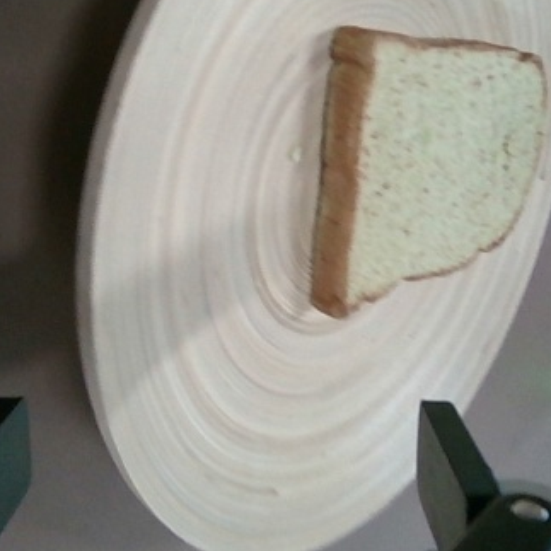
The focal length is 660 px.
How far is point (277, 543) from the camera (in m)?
0.263
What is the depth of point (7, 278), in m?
0.193
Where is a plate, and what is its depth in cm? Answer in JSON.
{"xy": [224, 285], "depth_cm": 24.1}
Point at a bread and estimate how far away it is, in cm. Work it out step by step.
Pixel: (430, 183)
Edges: (420, 279), (442, 40)
Span in pixels = sqrt((442 - 420)^2 + (279 - 40)^2) = 240 px
True span ≈ 10.9 cm
Distance = focal length * true span / span in pixels = 660 * 10.9 / 240 = 30.0 cm
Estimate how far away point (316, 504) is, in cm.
28.6
